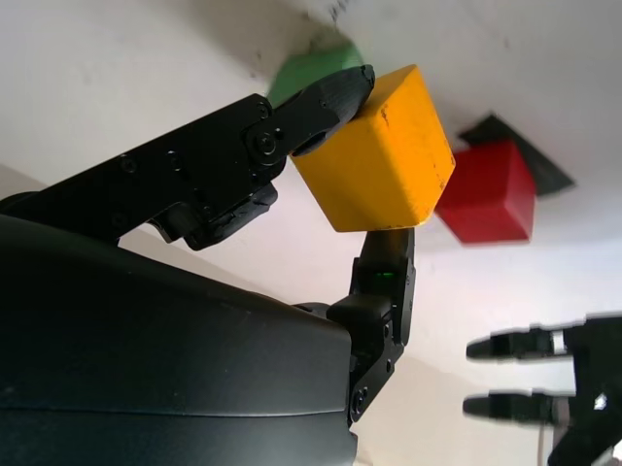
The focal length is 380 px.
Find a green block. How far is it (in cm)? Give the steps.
Position in the image: (314, 69)
Opposite edges: (268, 88), (355, 46)
Size in pixels = sqrt((355 - 268)^2 + (88 - 46)^2) = 97 px
Actual size: about 5.4 cm
Distance = focal length * actual size / size in pixels = 380 * 5.4 / 97 = 21.2 cm
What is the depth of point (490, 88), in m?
0.206
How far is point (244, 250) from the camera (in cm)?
59.4
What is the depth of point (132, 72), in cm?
29.1
